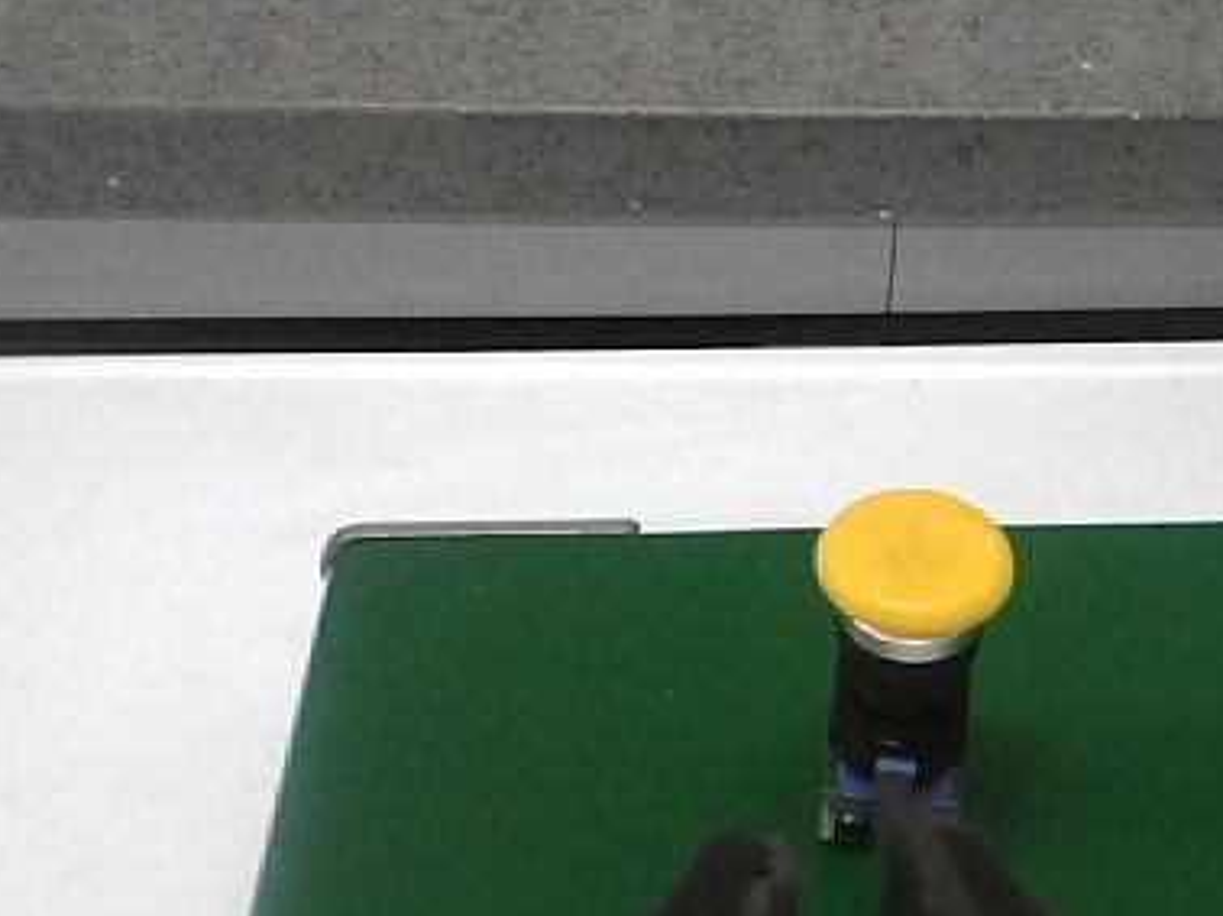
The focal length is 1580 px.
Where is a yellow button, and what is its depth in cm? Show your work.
Location: (910, 558)
Opposite edges: (816, 563), (1011, 563)
Size in pixels = 1011 - 816 = 195 px
Real size ≈ 3.6 cm
Distance = focal length × real size / size in pixels = 1580 × 3.6 / 195 = 29.2 cm
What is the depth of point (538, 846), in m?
0.34
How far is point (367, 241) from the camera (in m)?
0.55
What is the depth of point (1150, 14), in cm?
57.3
